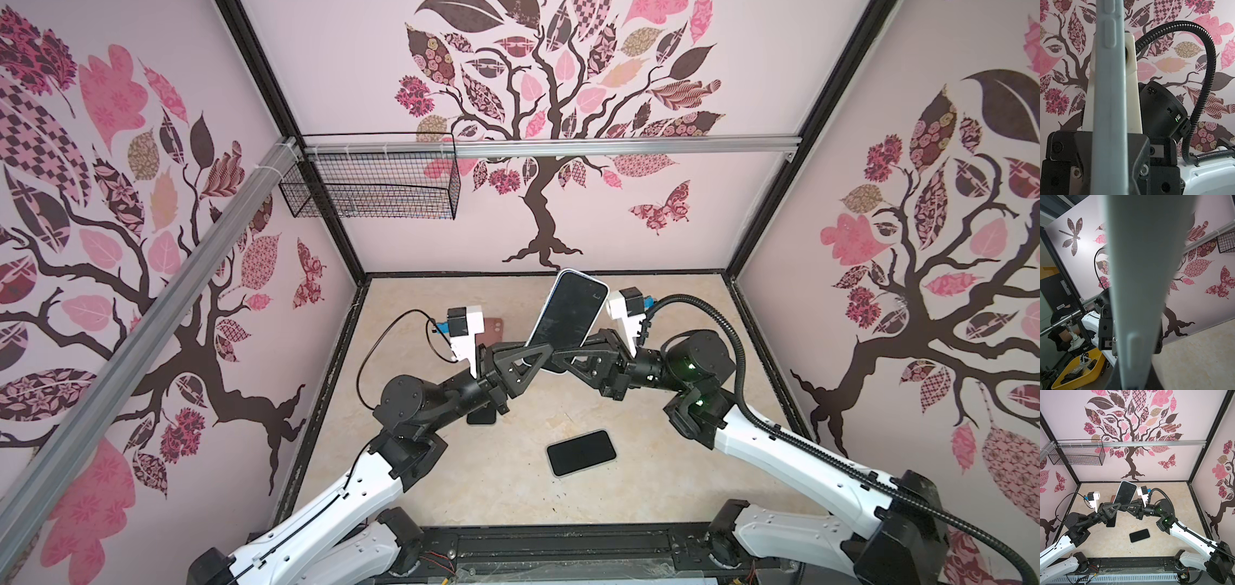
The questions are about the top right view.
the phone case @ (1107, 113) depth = 7.2 centimetres
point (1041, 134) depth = 76.8 centimetres
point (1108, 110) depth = 7.3 centimetres
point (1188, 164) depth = 37.6 centimetres
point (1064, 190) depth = 18.2 centimetres
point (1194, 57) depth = 74.8 centimetres
